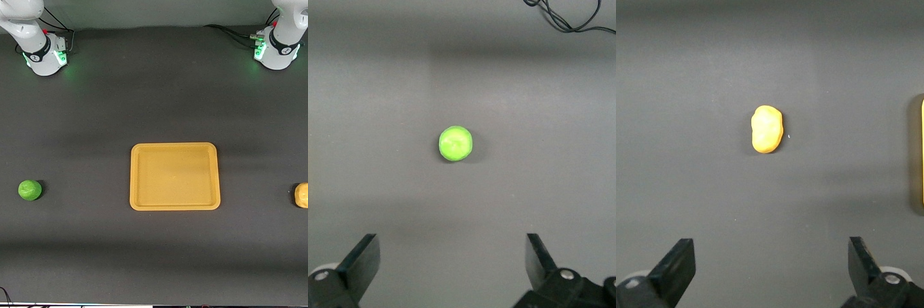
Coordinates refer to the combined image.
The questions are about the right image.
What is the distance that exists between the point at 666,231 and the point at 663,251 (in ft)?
0.175

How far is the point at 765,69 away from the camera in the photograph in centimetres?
53.8

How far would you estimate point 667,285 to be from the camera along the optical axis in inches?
4.76

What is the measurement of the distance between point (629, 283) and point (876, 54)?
0.546 meters

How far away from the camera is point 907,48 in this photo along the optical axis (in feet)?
1.654

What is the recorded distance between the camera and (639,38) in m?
0.554

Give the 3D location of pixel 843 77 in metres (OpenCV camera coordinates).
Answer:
(0.149, -0.156, 0.524)

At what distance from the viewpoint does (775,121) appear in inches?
19.89

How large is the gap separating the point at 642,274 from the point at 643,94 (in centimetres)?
41.2

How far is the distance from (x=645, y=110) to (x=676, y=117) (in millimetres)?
67

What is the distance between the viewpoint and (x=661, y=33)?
54.8cm

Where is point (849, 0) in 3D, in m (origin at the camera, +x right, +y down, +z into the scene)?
(0.156, -0.300, 0.503)

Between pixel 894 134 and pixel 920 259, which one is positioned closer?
pixel 894 134

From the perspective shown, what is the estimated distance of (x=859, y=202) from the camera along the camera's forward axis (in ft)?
1.836

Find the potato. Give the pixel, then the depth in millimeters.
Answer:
(767,130), 501 millimeters

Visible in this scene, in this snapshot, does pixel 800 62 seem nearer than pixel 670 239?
Yes

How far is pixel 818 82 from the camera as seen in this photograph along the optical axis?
53.1 centimetres

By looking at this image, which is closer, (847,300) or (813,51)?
(813,51)
